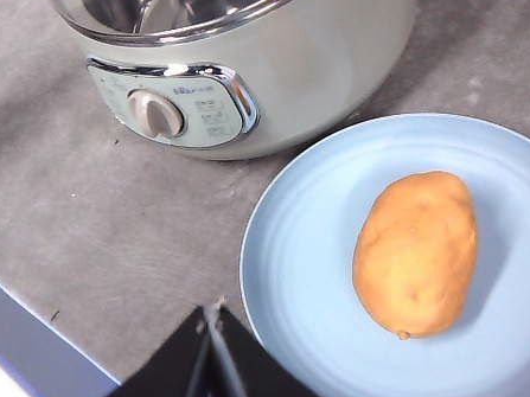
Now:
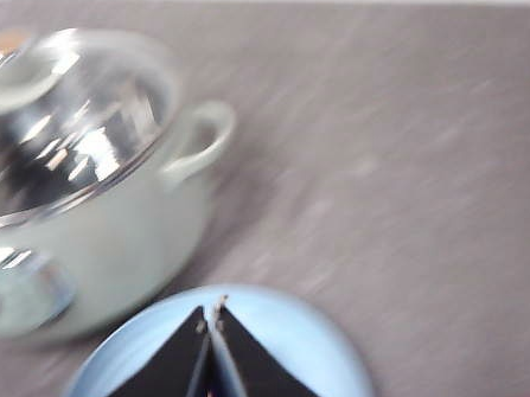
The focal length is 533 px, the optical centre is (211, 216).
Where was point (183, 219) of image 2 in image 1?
[384, 30]
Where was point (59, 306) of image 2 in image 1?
[243, 126]
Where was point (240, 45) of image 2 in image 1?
out of view
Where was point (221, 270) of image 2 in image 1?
[418, 96]
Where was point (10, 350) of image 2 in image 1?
[188, 164]
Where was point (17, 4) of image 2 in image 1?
out of view
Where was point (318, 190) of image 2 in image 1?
out of view
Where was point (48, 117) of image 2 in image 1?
out of view
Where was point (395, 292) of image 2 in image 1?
out of view
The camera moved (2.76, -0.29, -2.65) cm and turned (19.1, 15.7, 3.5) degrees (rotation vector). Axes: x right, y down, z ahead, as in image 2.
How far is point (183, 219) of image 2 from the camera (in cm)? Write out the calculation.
Match in image 1: (384, 30)
Lens distortion: small
Corrected for the turn = (384, 30) rotated by (-19.1, -15.7, -3.5) degrees = (221, 215)
Shift in x = 221 − 183 = 38 px
Pixels from centre = 221 − 211 = 10 px
Depth = (focal length × move right − pixels from centre × move ahead) / shift = (533 × 2.76 − 10 × (-2.65)) / 38 = (1471.08 − (-26.5)) / 38 = 1497.58 / 38 = 39.4 cm
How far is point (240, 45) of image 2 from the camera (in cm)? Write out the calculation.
Match in image 1: out of view, so can't triangulate
Depth by eye ≈ 69.8 cm
